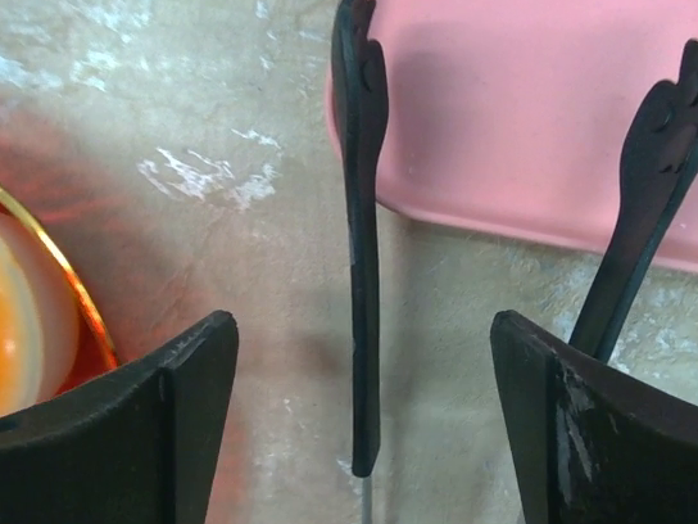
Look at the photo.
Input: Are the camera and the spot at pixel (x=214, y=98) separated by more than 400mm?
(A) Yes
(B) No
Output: B
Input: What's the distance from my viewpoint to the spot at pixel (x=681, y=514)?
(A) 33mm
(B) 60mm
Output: B
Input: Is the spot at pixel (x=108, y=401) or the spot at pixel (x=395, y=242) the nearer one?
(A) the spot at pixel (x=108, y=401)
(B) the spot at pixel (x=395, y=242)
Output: A
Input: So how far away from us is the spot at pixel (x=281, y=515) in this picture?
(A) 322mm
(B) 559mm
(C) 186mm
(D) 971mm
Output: C
